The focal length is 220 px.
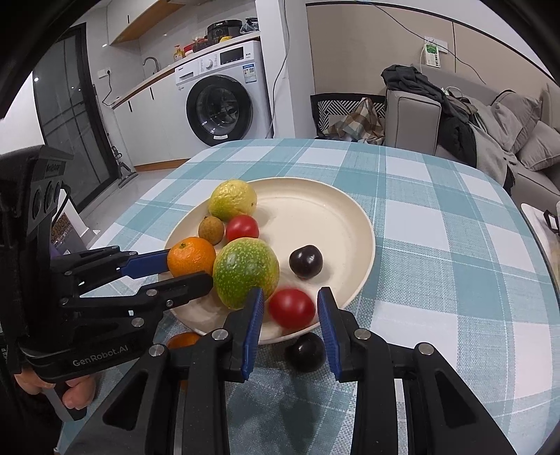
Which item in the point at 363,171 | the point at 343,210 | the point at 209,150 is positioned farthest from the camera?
the point at 209,150

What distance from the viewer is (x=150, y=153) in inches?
62.99

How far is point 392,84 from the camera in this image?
27.14 inches

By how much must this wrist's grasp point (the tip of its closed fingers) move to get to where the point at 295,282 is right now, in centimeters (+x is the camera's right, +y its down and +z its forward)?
(0.3, -0.3, 4.5)

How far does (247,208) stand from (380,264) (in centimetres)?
14.1

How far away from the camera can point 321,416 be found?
10.1cm

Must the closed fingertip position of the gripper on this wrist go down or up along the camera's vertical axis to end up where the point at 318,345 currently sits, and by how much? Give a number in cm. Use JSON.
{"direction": "down", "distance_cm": 2.6}

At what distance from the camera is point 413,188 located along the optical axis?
0.26 m

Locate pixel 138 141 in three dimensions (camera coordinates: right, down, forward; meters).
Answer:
(-1.474, -0.979, 1.533)

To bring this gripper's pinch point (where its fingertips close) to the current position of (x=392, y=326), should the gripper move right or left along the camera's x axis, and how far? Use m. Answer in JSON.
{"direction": "right", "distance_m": 0.075}

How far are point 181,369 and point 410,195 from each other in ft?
0.98

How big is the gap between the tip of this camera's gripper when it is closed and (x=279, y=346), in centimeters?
4.0

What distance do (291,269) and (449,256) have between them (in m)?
0.16

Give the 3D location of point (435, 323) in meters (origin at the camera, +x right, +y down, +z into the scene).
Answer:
(0.114, 0.064, 0.131)

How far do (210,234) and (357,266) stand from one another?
5.46 inches

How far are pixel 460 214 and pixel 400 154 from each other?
19.0 centimetres

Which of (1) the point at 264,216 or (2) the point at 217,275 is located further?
(1) the point at 264,216

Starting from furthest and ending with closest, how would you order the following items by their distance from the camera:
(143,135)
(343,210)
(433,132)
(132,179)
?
(132,179) → (143,135) → (433,132) → (343,210)

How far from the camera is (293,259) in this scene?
0.547 feet

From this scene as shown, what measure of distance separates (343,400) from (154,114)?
1.99m

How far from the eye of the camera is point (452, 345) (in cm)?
11.5

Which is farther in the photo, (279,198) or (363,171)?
(363,171)

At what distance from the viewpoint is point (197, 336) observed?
120 millimetres

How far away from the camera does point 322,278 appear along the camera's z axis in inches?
6.86

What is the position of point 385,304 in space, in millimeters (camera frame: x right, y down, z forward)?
(75, 49, 153)

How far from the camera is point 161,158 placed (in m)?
1.60

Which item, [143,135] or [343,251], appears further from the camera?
[143,135]
